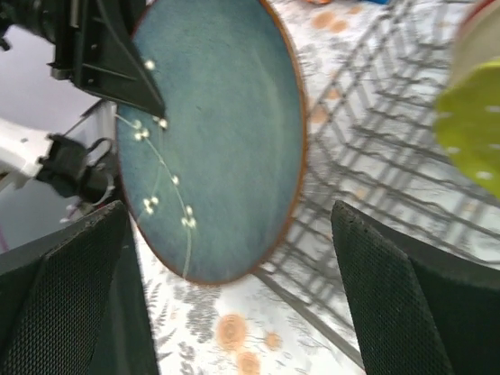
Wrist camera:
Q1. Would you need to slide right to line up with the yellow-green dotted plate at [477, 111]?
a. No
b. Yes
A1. b

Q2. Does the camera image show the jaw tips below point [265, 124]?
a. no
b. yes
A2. b

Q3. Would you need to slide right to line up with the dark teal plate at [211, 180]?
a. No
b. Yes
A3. a

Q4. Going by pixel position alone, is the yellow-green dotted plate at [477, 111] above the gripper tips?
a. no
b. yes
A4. b

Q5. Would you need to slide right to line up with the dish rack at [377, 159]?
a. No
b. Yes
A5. b

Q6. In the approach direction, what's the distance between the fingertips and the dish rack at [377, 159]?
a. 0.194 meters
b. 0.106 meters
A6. a

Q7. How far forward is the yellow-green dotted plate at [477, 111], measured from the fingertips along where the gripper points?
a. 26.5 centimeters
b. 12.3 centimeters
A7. b

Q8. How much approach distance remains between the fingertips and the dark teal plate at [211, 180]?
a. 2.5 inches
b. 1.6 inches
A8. a

